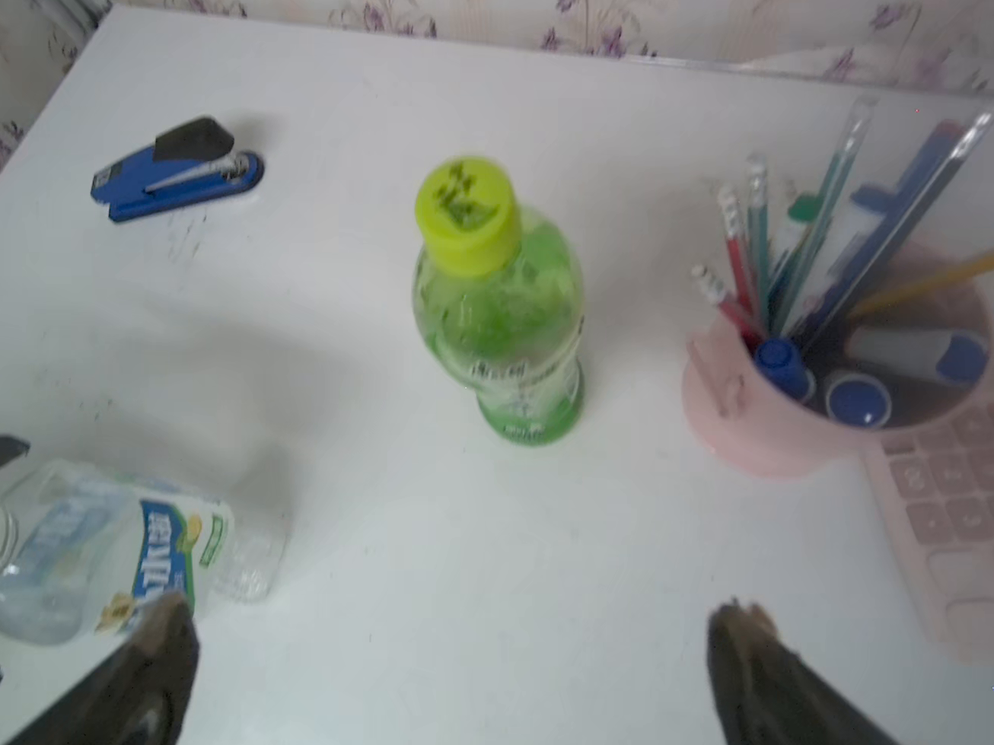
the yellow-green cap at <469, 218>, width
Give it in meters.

~0.033 m

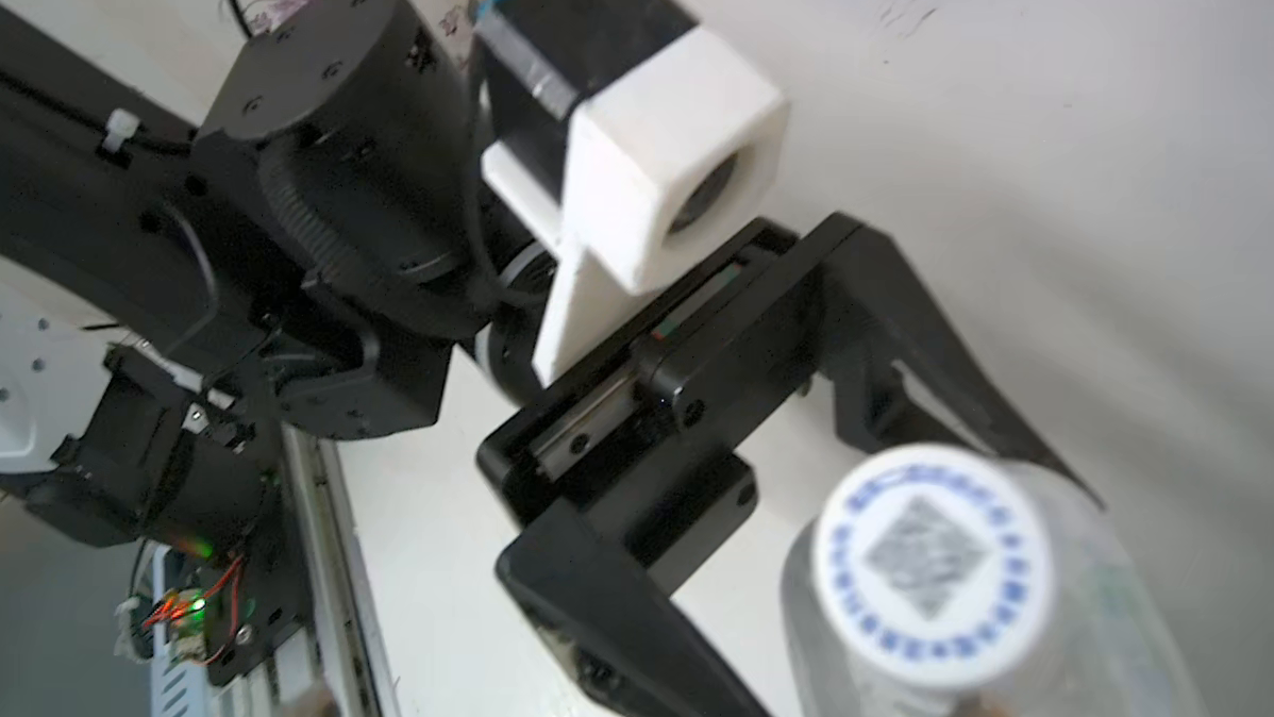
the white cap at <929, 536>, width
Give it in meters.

~0.028 m

